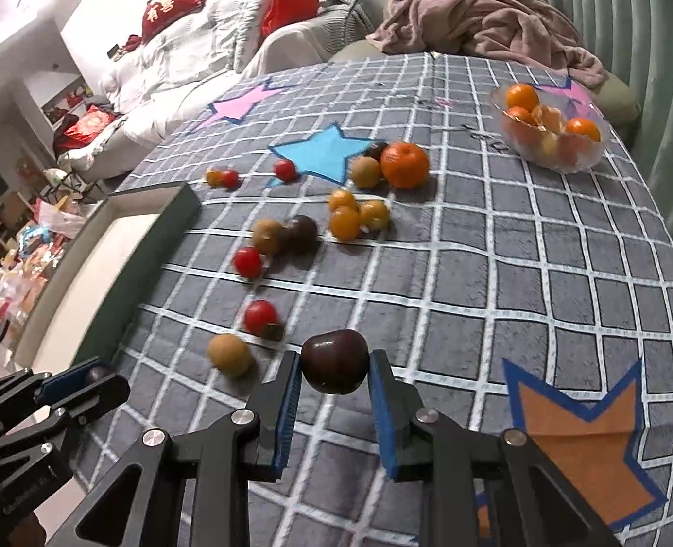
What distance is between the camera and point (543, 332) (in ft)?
0.455

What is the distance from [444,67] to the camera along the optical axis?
0.396 m

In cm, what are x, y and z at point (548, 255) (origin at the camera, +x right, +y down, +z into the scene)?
(14.4, -1.4, 16.6)

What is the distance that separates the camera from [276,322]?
17.4 centimetres

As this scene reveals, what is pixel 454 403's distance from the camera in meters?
0.132

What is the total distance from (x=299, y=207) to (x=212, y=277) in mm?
92

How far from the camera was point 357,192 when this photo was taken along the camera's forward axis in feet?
0.782

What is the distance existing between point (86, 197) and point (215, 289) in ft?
10.406

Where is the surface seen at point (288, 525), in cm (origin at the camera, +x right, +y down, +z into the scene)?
(-2.4, 12.8, 11.1)

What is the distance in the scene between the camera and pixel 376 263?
0.194m

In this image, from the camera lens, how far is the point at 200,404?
0.532 ft

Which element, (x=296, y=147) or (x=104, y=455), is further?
(x=296, y=147)

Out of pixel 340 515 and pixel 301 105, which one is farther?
pixel 301 105

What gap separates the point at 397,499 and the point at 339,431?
0.155ft

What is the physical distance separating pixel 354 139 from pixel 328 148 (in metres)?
0.030

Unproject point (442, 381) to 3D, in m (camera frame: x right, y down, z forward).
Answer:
(0.055, 0.055, 0.140)

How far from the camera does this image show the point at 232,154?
34.5 cm

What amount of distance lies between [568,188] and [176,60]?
7.360 ft

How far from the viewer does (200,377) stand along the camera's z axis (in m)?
0.174

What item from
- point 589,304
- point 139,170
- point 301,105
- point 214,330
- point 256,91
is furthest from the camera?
point 256,91

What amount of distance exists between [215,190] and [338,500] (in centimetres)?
30.8

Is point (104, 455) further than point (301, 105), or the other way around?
point (301, 105)

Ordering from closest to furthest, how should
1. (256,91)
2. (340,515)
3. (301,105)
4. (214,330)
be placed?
(340,515) < (214,330) < (301,105) < (256,91)
